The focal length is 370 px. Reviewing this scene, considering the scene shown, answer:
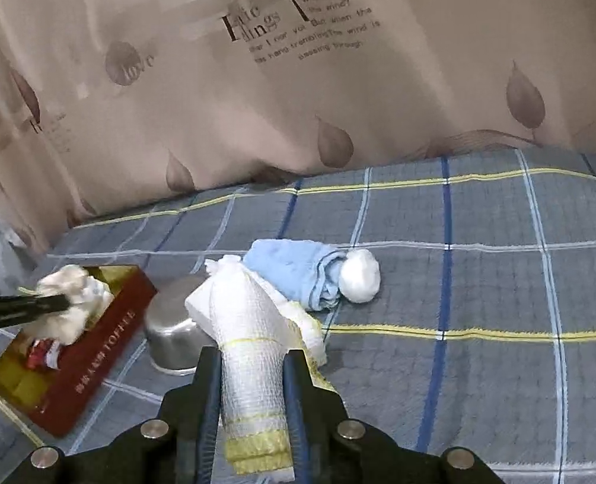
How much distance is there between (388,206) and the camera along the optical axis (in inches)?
17.01

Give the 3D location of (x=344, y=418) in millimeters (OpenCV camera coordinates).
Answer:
(13, 44, 84)

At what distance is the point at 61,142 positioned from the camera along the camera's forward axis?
577 mm

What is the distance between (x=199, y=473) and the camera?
0.214 feet

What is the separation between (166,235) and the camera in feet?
1.863

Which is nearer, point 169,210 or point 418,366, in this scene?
point 418,366

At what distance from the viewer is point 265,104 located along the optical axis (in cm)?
47.6

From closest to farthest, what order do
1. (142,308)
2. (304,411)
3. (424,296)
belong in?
(304,411)
(424,296)
(142,308)

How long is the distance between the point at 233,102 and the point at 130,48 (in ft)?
0.643

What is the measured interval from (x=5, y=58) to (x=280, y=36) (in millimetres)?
644

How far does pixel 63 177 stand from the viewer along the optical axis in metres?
0.736

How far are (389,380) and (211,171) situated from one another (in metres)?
0.446

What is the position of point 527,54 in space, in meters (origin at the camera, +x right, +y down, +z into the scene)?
(0.285, -0.229, 0.337)

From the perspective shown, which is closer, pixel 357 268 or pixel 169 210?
pixel 357 268

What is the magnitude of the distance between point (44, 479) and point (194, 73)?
21.05 inches

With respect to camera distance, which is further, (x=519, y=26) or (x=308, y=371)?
(x=519, y=26)

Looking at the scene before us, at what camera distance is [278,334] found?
0.125 meters

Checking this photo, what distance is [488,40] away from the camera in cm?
34.3

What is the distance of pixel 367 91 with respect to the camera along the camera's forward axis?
41.3 cm

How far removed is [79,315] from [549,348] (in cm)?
47.3

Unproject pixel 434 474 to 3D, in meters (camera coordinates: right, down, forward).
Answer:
(0.032, 0.050, 0.065)

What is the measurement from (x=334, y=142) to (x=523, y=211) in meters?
0.262

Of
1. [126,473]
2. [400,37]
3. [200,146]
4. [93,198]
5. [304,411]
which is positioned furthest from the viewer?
[93,198]
